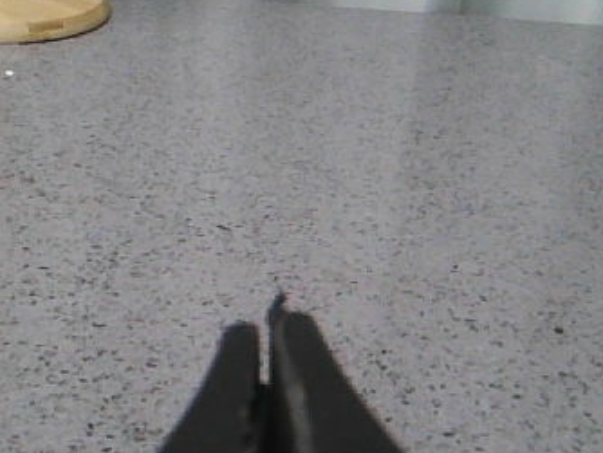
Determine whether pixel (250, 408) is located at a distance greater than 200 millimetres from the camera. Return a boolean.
false
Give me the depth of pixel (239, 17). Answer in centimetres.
60.8 centimetres
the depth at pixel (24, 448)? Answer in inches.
9.2 inches
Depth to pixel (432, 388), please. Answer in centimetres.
27.5 centimetres
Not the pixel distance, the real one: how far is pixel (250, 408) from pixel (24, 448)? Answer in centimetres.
16.3 centimetres
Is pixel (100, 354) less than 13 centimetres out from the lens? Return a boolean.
false
